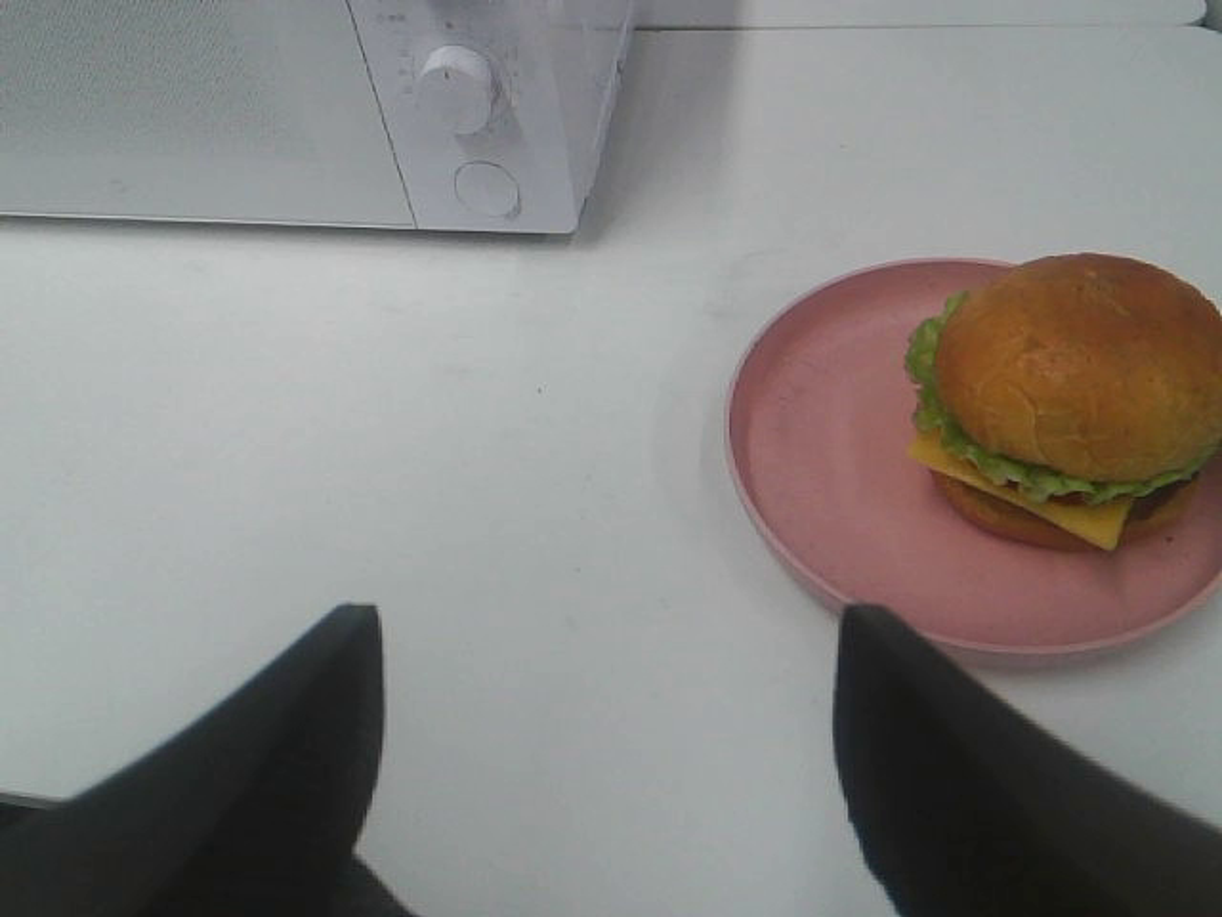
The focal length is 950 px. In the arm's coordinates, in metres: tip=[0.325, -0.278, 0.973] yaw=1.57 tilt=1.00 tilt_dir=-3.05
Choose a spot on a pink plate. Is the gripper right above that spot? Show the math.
Pink plate: pixel (841, 459)
Spot straight below the gripper: below the picture
Offset right in the picture ≈ 0.073 m
Offset up in the picture ≈ 0.188 m
Picture right, in the arm's axes = (cos(yaw), sin(yaw)) = (cos(1.57), sin(1.57)) = (0.001, 1.000)
Picture up, in the arm's axes = (-sin(yaw), cos(yaw)) = (-1.000, 0.001)
Move = offset right × picture right + offset up × picture up = 0.073 × (0.001, 1.000) + 0.188 × (-1.000, 0.001) = (-0.188, 0.073) m
New position = tip + move = (0.325, -0.278) + (-0.188, 0.073) = (0.137, -0.205) m
Distance to move = √((-0.188)² + 0.073²) = 0.202 m
Lined up (within 0.02 m)? 0.202 ≥ 0.02, so no
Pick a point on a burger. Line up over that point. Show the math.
Burger: pixel (1074, 383)
Spot straight below the gripper: below the picture
Offset right in the picture ≈ 0.139 m
Offset up in the picture ≈ 0.154 m
Picture right, in the arm's axes = (cos(yaw), sin(yaw)) = (cos(1.57), sin(1.57)) = (0.001, 1.000)
Picture up, in the arm's axes = (-sin(yaw), cos(yaw)) = (-1.000, 0.001)
Move = offset right × picture right + offset up × picture up = 0.139 × (0.001, 1.000) + 0.154 × (-1.000, 0.001) = (-0.154, 0.139) m
New position = tip + move = (0.325, -0.278) + (-0.154, 0.139) = (0.171, -0.139) m
Distance to move = √((-0.154)² + 0.139²) = 0.207 m
Lined up already (within 0.02 m)? 0.207 ≥ 0.02, so no
